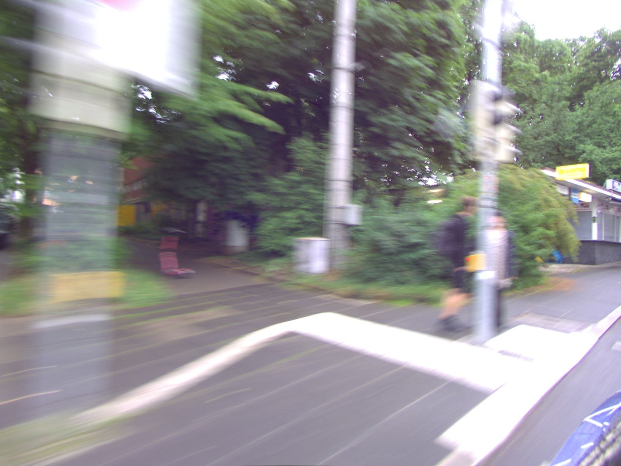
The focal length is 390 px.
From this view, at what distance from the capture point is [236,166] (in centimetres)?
1334

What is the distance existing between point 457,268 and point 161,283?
627 centimetres

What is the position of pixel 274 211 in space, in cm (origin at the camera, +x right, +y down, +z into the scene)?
(-115, -66, 1208)

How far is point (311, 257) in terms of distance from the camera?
30.7 feet

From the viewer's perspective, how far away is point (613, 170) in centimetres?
1879

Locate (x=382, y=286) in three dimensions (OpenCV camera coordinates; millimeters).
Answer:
(1414, 1011, 7661)

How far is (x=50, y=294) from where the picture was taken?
20.6 ft

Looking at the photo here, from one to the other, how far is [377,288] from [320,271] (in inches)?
78.2

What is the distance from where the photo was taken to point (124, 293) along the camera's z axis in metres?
6.88

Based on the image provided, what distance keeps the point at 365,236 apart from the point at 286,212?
396 centimetres

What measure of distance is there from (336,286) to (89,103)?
587 centimetres

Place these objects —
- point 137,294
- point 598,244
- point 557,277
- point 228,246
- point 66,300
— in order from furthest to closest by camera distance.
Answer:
1. point 598,244
2. point 228,246
3. point 557,277
4. point 137,294
5. point 66,300

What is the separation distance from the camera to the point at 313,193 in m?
11.8

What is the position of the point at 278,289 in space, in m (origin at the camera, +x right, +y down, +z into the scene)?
(-0.68, 1.16, 8.25)

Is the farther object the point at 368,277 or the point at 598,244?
the point at 598,244

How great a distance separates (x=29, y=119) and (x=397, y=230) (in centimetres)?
739

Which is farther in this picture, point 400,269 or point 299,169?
point 299,169

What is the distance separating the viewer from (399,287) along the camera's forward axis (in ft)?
24.4

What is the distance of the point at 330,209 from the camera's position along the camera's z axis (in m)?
10.6

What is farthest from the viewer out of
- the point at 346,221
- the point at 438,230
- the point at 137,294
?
the point at 346,221

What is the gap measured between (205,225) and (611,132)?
22229 millimetres

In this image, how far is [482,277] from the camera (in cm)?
493

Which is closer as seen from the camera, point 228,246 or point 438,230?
point 438,230
